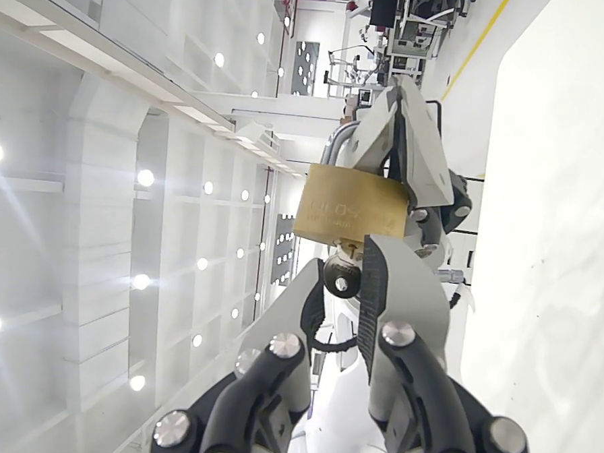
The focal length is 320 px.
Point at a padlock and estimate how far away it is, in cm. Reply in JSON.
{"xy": [351, 210], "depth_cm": 17.6}
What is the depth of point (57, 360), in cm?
396.4
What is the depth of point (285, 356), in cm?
9.8
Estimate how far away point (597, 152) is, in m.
0.308
